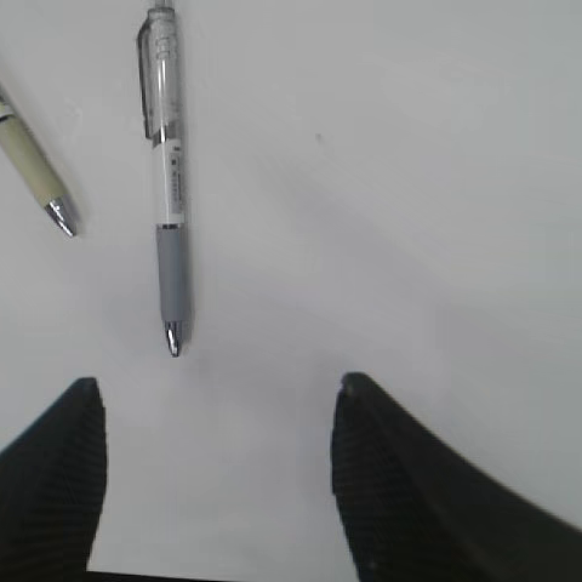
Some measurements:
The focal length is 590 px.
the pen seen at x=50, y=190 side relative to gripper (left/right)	Left.
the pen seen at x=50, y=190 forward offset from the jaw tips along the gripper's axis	5.4 inches.
